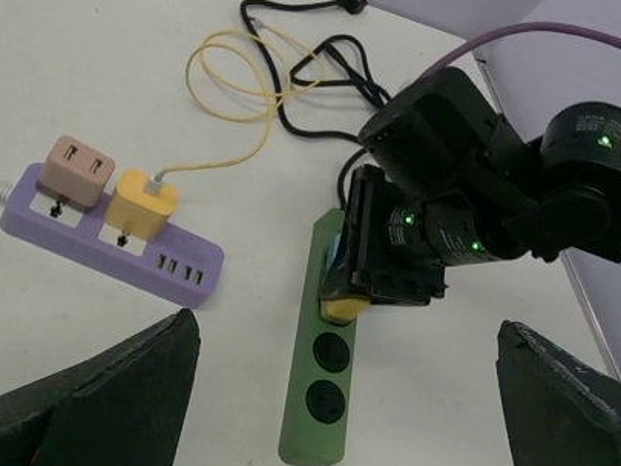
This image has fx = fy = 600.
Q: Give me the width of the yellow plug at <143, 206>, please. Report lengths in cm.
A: About 4.1 cm.
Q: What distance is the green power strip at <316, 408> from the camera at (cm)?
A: About 48.6 cm.
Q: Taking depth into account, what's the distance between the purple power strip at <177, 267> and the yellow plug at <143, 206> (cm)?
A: About 6.1 cm.
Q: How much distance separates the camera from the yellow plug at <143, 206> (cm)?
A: About 42.9 cm.
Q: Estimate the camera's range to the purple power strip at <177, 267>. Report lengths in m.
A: About 0.470 m.
